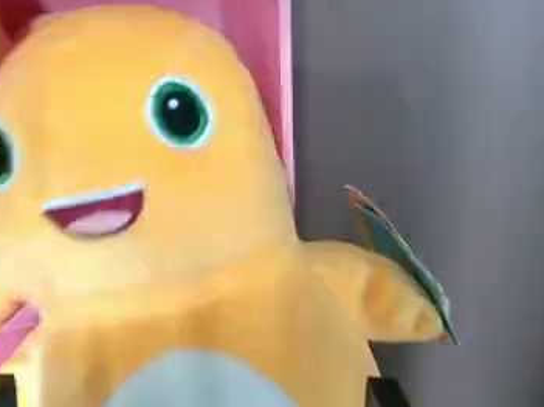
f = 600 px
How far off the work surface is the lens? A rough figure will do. about 0.30 metres
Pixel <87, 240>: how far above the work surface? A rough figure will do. about 0.15 metres
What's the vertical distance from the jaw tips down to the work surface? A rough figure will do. about 0.20 metres
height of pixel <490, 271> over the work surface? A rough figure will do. about 0.00 metres
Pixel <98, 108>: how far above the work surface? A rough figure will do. about 0.14 metres
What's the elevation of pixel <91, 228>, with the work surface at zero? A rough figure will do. about 0.15 metres
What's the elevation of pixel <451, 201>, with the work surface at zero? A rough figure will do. about 0.00 metres
